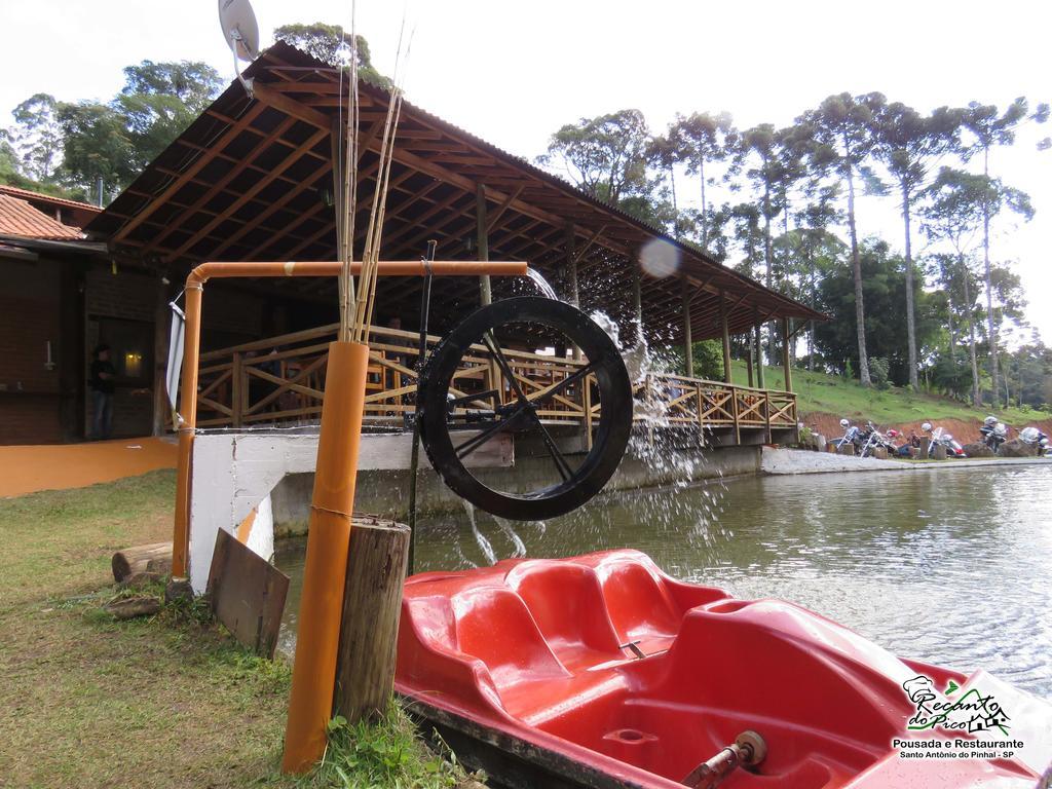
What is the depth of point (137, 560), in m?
3.93
